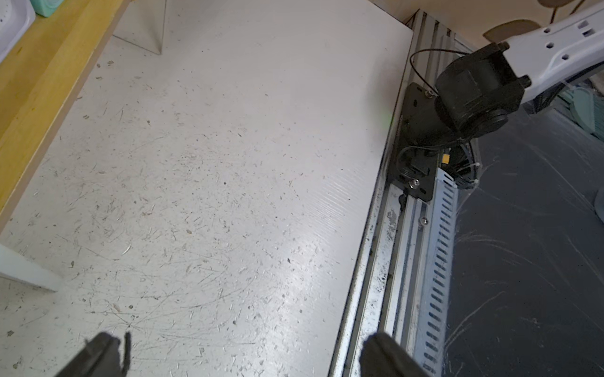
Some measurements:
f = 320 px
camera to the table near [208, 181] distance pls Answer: 35.0 centimetres
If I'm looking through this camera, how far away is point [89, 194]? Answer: 28.5 centimetres
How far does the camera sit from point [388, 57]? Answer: 58.3 centimetres
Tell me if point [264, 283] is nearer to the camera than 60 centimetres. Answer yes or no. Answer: Yes
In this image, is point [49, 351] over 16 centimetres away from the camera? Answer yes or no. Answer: Yes
